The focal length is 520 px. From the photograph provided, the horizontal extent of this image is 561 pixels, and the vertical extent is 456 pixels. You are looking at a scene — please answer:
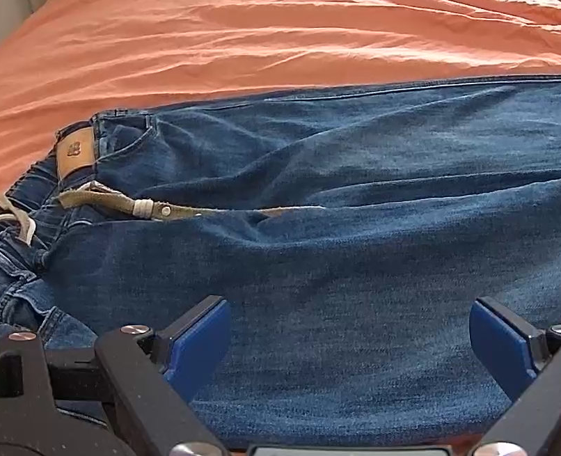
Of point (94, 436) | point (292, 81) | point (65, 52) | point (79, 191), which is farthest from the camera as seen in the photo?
point (65, 52)

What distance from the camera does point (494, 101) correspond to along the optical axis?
0.53 m

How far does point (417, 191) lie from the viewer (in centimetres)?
43.8

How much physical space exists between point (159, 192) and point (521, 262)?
1.035ft

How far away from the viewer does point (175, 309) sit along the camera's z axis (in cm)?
37.2

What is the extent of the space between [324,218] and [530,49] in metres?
0.43

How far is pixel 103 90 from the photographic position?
64.8 centimetres

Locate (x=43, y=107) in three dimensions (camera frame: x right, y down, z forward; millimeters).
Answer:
(-319, -151, 634)

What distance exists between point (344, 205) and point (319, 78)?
0.769 ft

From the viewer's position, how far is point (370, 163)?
18.69 inches

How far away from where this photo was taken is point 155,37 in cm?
75.7

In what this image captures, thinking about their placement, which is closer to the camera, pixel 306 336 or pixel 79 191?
pixel 306 336

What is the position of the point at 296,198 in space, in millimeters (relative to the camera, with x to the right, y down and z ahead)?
(13, -25, 454)

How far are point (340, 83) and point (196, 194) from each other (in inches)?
9.49

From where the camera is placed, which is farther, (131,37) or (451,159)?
(131,37)

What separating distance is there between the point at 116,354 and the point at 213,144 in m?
0.45

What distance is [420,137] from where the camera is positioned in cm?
49.7

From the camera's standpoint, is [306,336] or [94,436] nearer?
[94,436]

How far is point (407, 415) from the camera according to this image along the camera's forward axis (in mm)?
283

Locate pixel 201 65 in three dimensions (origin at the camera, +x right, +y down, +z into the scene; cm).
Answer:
(-10.6, -20.7, 65.3)

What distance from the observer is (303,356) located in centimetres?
33.0

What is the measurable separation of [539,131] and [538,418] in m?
0.49

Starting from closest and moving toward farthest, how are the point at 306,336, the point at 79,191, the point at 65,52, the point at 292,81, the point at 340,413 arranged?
the point at 340,413
the point at 306,336
the point at 79,191
the point at 292,81
the point at 65,52
